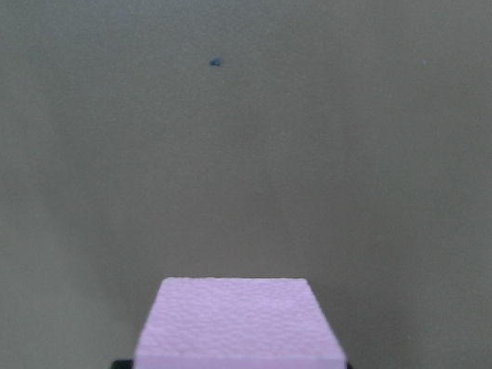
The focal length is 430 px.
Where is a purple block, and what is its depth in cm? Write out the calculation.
Location: (206, 322)
Endpoints: (146, 323), (327, 323)
Span in pixels = 327 − 146 = 181 px
Physical span ≈ 6.0 cm
Depth = focal length × physical span / span in pixels = 430 × 6.0 / 181 = 14.3 cm
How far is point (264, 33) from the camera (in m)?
0.18
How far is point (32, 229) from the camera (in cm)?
19.2
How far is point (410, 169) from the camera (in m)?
0.18
